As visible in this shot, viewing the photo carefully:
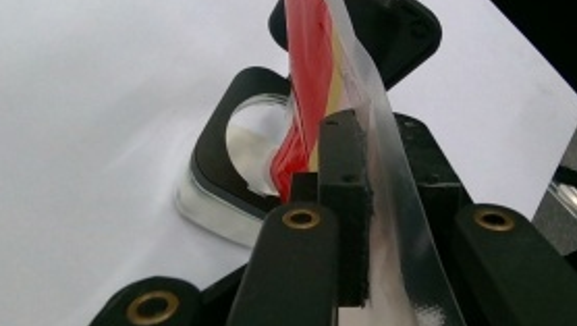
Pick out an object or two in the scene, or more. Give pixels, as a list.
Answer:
- bag [372, 144]

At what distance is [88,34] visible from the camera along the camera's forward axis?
30.3 centimetres

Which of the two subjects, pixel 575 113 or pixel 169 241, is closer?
pixel 169 241

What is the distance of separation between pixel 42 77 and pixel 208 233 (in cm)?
13.9

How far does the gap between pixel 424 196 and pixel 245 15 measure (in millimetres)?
299

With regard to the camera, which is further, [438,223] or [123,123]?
[123,123]

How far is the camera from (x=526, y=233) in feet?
0.227

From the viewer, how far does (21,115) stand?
10.77 inches

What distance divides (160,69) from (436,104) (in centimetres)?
23.2

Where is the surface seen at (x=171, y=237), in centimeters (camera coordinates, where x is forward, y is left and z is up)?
(28.1, 7.0, -4.5)

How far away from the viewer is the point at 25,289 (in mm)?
248

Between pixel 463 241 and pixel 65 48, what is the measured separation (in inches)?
11.58

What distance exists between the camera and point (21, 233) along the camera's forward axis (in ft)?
0.839

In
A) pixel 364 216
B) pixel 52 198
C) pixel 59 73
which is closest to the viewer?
pixel 364 216

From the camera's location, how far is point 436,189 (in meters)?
0.084

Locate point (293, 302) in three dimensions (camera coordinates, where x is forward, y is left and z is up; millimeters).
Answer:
(60, -1, -18)

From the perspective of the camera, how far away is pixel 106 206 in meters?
0.274

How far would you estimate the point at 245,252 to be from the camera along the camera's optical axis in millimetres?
294
